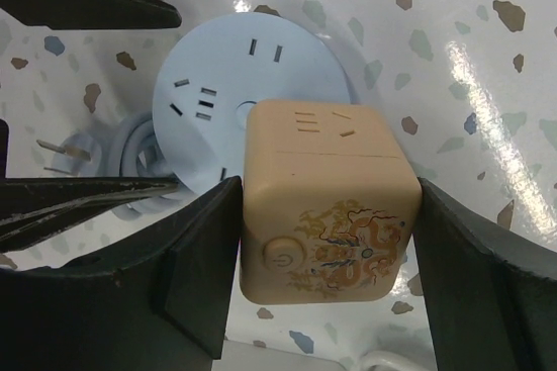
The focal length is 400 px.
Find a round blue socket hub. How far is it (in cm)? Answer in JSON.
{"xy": [239, 60], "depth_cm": 19.2}
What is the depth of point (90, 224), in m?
0.273
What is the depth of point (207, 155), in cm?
20.1
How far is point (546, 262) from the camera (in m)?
0.072
